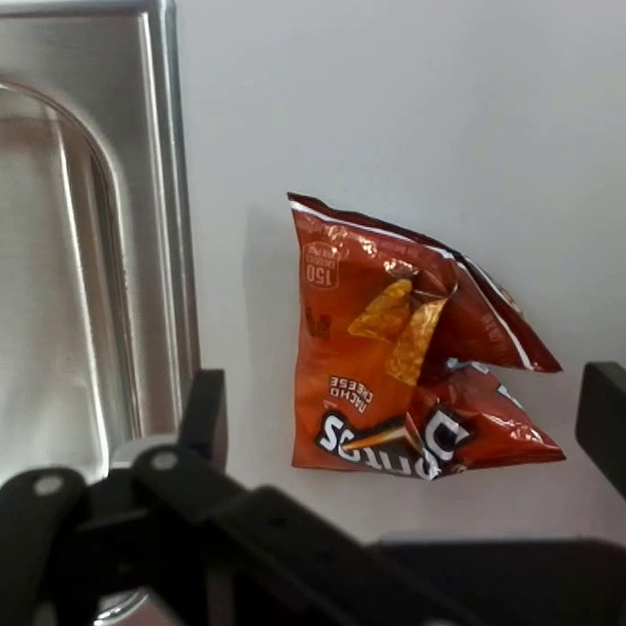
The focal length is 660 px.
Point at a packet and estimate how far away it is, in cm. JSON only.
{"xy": [364, 360], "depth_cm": 29.3}
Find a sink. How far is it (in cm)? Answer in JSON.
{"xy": [155, 225], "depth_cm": 30.0}
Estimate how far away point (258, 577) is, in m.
0.09
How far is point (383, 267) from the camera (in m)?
0.28
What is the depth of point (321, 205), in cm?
29.9
